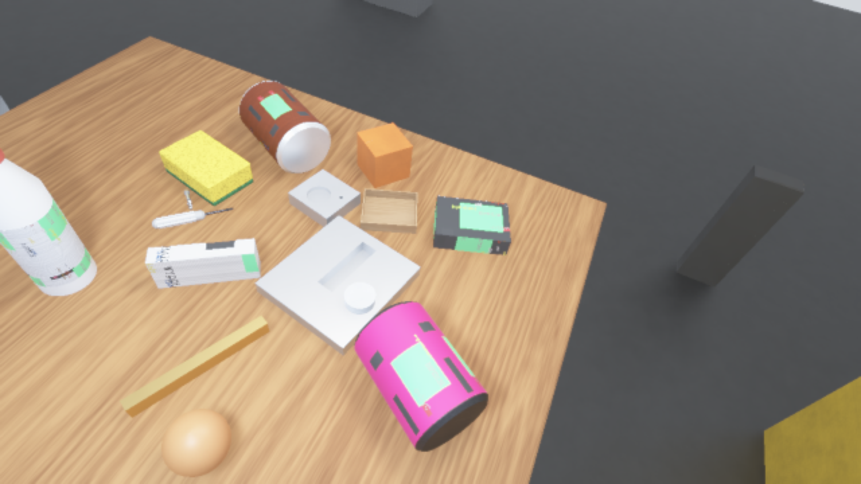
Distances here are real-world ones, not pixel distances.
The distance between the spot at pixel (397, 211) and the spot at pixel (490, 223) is 116 mm.
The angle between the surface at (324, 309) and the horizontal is 0 degrees.
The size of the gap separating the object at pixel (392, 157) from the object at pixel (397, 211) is 16 mm.
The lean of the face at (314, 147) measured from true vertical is 0 degrees.
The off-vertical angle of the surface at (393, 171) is 0 degrees.
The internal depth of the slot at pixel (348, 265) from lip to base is 14 mm.
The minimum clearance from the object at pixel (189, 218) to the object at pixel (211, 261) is 62 mm.
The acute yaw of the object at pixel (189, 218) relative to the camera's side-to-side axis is 23 degrees.
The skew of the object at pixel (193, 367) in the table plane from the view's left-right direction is 43 degrees.
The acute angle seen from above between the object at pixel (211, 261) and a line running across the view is 13 degrees.
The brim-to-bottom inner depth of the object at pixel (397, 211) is 12 mm.
